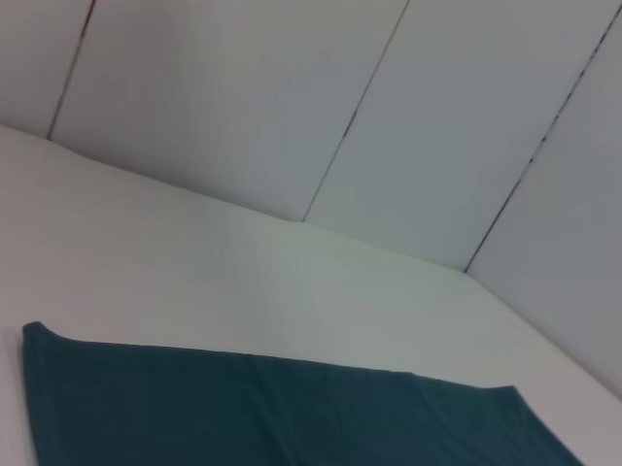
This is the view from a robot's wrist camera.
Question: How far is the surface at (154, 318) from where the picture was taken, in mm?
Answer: 497mm.

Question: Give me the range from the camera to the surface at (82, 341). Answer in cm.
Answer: 42.3cm.

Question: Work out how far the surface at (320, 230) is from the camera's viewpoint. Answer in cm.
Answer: 97.5cm.

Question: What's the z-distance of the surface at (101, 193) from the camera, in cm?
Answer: 70.1cm.

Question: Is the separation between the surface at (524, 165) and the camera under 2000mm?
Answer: Yep.

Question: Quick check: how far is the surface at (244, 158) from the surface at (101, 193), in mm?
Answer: 246mm.

